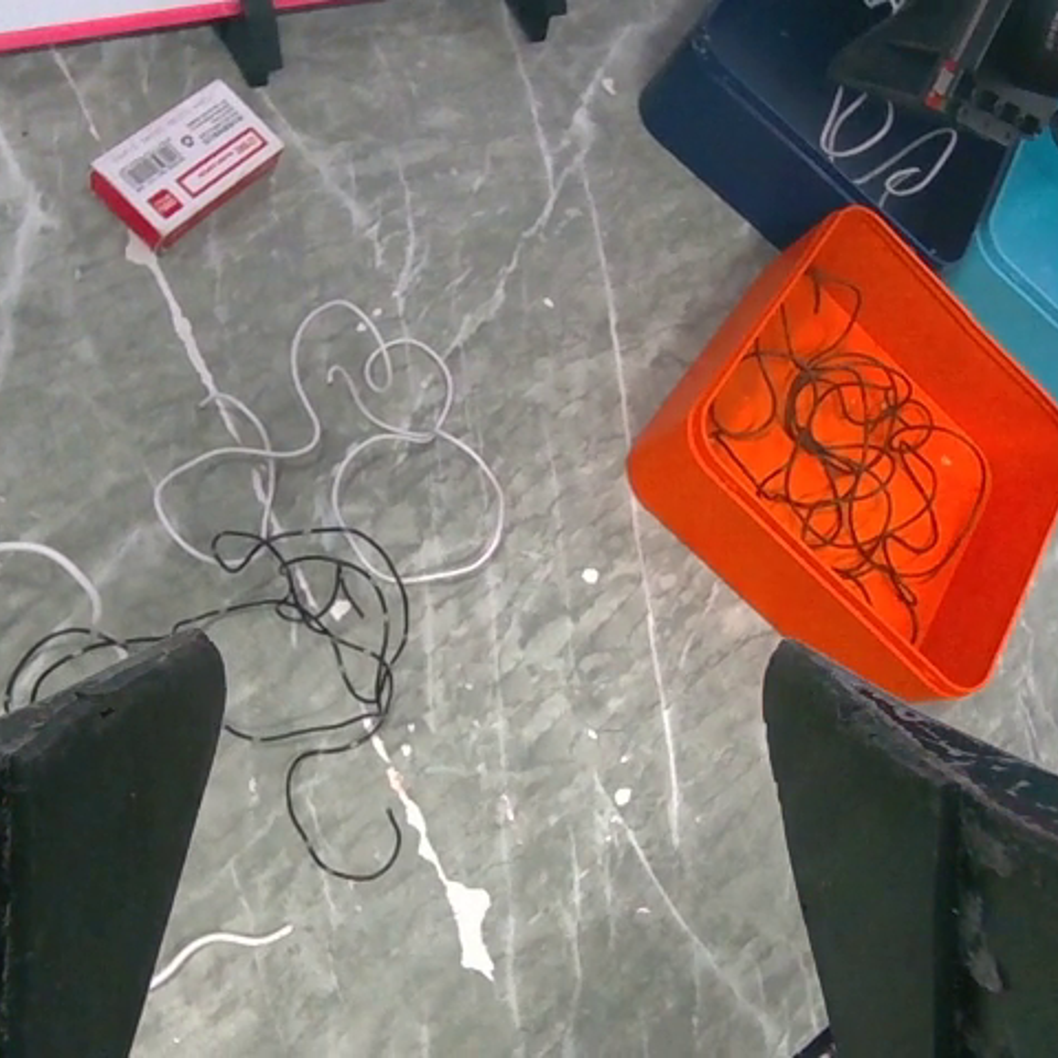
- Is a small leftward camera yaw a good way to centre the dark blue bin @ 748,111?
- No.
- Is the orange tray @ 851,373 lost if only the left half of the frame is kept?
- Yes.
